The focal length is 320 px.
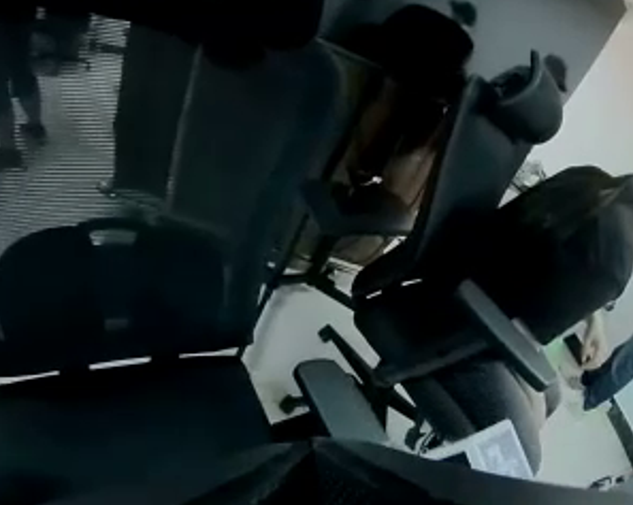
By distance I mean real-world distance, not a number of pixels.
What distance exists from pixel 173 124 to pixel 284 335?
4.018 feet

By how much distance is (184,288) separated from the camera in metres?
0.406

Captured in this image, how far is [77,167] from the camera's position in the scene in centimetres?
27.1

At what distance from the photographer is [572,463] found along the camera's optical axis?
162.8 cm

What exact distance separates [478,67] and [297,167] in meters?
0.588

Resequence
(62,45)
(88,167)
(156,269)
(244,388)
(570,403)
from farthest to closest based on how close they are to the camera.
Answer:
(570,403) → (244,388) → (156,269) → (88,167) → (62,45)

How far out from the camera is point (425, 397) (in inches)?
25.23

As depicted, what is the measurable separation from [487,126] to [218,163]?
546 mm

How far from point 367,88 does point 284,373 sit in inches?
42.59

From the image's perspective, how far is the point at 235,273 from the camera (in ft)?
1.421

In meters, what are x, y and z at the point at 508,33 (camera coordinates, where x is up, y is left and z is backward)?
(0.530, -0.452, -0.624)

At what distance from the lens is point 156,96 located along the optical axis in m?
0.275

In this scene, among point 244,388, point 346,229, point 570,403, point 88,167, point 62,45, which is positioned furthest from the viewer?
point 570,403

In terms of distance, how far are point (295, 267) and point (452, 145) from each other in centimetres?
84.2

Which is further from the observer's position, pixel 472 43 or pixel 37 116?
pixel 472 43

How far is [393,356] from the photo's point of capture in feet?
2.193

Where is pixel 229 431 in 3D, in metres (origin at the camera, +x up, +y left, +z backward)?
(-0.281, 0.138, -0.453)

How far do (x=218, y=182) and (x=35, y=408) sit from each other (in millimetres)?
419

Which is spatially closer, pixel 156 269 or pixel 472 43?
pixel 156 269

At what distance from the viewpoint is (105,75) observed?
24.3cm

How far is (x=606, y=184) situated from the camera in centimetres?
52.6

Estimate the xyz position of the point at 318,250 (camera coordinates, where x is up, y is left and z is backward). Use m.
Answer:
(0.008, -0.008, -1.217)

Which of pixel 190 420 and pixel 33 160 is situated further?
pixel 190 420
